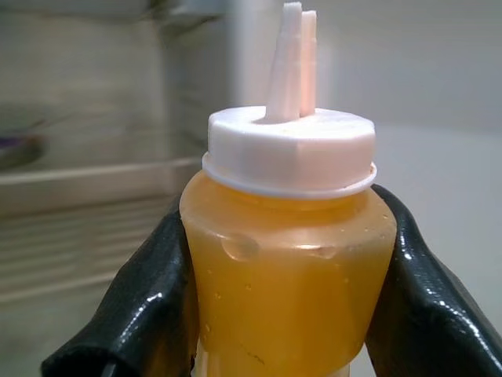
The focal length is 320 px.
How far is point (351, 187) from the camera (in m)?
0.06
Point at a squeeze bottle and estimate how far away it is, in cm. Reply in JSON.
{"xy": [288, 225], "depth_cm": 5.8}
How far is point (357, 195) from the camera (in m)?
0.07
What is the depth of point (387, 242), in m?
0.06
